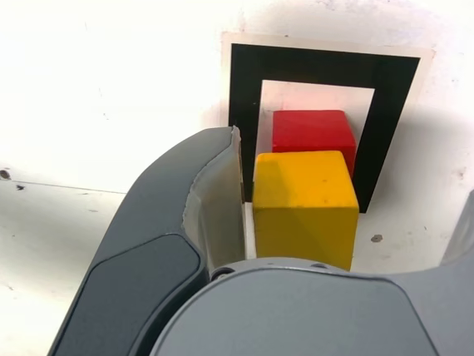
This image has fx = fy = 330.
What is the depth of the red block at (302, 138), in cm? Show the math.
Physical size ≈ 4.0 cm
Edge pixels: (273, 136), (355, 144)
Apparent size = √((355 - 273)² + (144 - 136)²) = 82 px
Distance from the camera = focal length · physical size / apparent size = 330 · 4.0 / 82 = 16.1 cm
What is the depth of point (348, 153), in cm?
15.5
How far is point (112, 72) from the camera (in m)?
0.185
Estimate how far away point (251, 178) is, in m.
0.215
